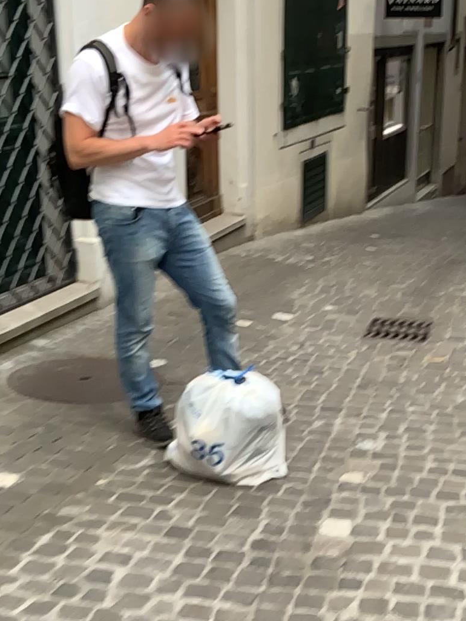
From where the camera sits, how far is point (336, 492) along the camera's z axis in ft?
11.1

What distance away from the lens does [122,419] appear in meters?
4.11

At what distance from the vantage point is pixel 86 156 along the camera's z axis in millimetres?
3582

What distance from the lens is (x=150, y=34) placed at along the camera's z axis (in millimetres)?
3457

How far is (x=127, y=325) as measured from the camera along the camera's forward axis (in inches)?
148

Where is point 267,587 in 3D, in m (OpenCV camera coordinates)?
(0.10, 0.81, 2.77)

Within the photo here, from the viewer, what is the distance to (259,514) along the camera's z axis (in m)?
3.25

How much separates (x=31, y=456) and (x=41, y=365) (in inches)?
42.3

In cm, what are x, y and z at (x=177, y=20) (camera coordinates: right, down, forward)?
(-19, -99, 346)

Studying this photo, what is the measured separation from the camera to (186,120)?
11.5 ft

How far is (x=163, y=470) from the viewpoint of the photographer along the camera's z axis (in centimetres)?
362

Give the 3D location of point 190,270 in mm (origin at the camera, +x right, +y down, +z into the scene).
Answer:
(-160, -152, 3788)

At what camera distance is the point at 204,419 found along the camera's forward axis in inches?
134
